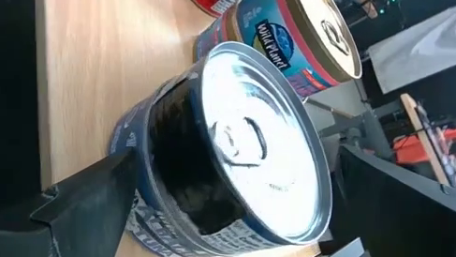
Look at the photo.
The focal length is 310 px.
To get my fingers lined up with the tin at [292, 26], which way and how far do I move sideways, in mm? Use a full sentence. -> To be in line with the tin at [292, 26], the fingertips should slide 30mm right.
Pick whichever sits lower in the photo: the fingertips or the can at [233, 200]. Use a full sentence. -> The can at [233, 200] is lower in the photo.
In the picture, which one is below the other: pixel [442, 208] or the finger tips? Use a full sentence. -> In the picture, pixel [442, 208] is below the finger tips.
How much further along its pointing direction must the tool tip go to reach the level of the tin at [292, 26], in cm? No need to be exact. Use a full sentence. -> Only counting the approach direction, the tin at [292, 26] is forward of the fingertip plane by 7cm.
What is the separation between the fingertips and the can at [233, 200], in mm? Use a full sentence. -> The can at [233, 200] sits 20mm from the gripper's fingertips.
